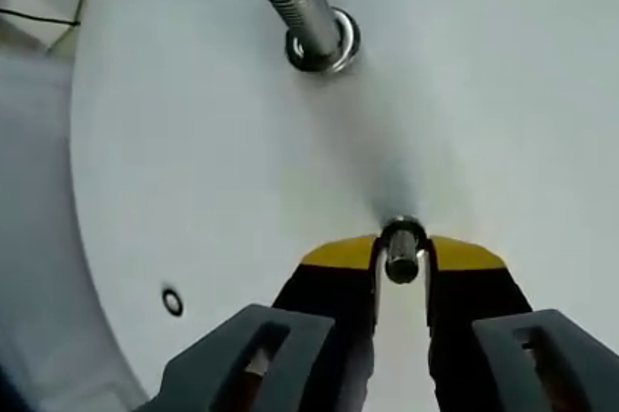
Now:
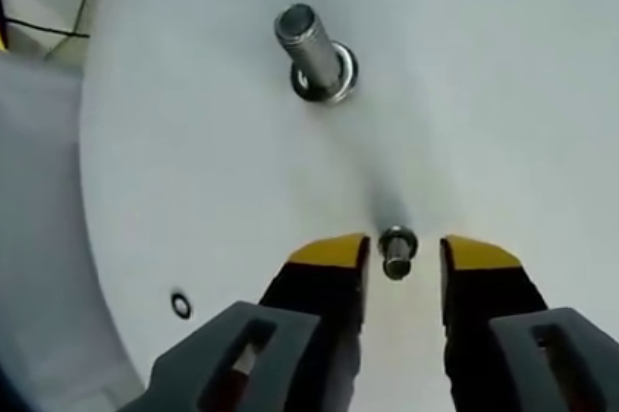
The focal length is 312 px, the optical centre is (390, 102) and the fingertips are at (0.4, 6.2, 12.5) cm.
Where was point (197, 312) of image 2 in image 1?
[188, 309]
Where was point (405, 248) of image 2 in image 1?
[412, 240]
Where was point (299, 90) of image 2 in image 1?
[295, 60]
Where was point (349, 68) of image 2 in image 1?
[350, 36]
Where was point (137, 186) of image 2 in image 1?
[127, 175]
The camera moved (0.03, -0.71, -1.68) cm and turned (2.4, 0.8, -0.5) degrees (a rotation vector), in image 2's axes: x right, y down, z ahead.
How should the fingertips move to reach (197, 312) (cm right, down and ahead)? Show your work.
In image 1: (188, 309)
Lens distortion: too large to triangulate
Depth ≈ 13.6 cm
Right of the camera ≈ -12.3 cm
Down from the camera ≈ 13.4 cm
From the fingertips = (right, down, depth) - fingertips = (-12.3, 13.4, 13.6) - (0.4, 6.2, 12.5) = (-12.7, 7.2, 1.1) cm
Between the fingers? no
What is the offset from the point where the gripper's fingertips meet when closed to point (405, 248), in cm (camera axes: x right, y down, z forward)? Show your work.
In image 1: (412, 240)
Lens distortion: small
Corrected for the turn = (412, 240) rotated by (-2.4, -0.8, 0.5) degrees = (407, 256)
Shift in y = 256 - 248 = 8 px, too small to triangulate
Depth ≈ 13.9 cm
Right of the camera ≈ 0.7 cm
Down from the camera ≈ 7.0 cm
From the fingertips = (right, down, depth) - fingertips = (0.7, 7.0, 13.9) - (0.4, 6.2, 12.5) = (0.3, 0.8, 1.4) cm
Between the fingers? maybe
